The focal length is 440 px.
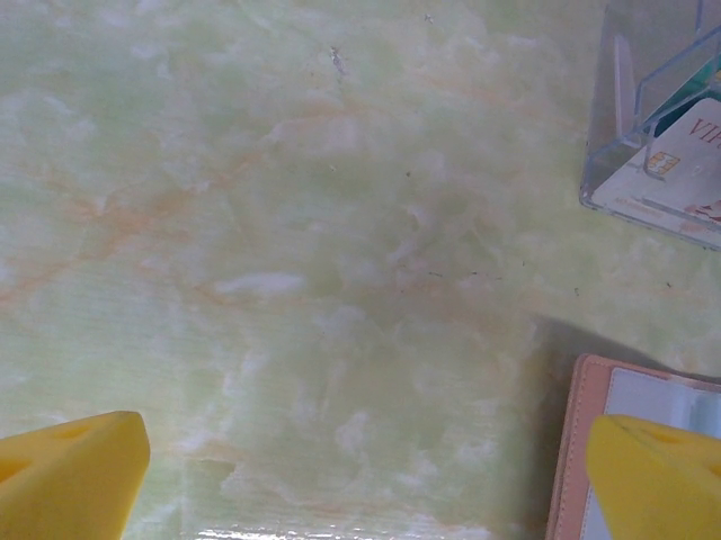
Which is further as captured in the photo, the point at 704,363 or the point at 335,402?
the point at 704,363

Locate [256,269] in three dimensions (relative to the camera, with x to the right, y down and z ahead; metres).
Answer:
(-0.036, 0.000, 0.154)

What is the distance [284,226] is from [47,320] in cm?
7.9

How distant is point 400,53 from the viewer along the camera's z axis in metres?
0.175

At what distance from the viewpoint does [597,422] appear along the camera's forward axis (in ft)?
0.277

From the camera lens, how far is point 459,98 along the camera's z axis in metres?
0.181

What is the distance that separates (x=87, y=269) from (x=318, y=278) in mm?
74

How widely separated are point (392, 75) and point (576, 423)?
150 mm

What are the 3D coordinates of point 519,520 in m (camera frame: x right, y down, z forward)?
(0.064, 0.100, 0.176)

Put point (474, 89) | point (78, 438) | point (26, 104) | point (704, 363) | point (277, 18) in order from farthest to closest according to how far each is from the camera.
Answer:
point (704, 363) > point (474, 89) > point (277, 18) > point (26, 104) > point (78, 438)

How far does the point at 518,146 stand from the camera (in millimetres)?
188

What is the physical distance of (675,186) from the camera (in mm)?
184

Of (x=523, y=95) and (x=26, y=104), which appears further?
(x=523, y=95)

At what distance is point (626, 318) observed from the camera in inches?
7.78

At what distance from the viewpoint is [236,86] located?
6.15 inches

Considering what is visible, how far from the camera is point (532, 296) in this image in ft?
0.605

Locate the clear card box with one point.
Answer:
(665,146)

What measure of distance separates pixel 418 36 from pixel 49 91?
0.134 meters
